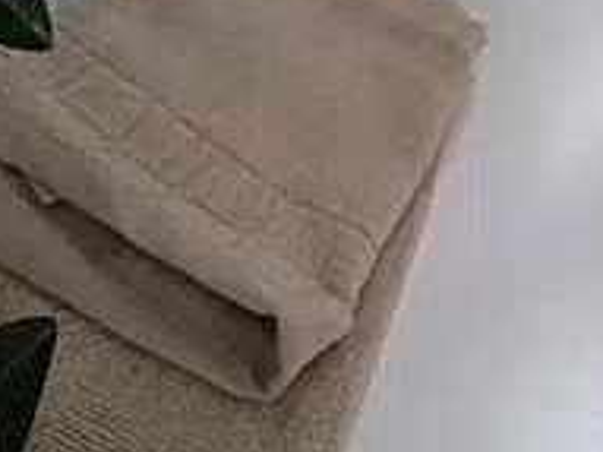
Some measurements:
Question: Estimate the camera's range to point 355,308. Give it in centimetres. Number only.
Answer: 25.1

Question: Depth difference? point 279,109 vs. point 200,368. Give it in centimetres. Number only.
Answer: 7.9

Question: camera to point 513,26 longer than camera to point 522,241?
Answer: Yes.

Question: Is point 175,86 more distant from the camera than 20 cm?
Answer: Yes.

Question: In this picture, how far from the camera is point 563,282 in centimetres? Number only.
Answer: 33.2

